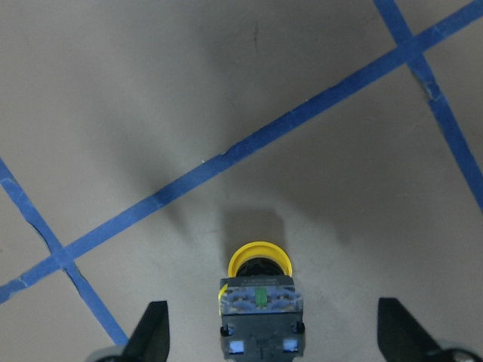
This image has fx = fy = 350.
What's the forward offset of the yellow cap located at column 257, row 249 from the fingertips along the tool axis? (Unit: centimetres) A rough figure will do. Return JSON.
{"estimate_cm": 5}

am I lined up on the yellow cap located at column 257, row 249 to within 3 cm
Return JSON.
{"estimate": true}

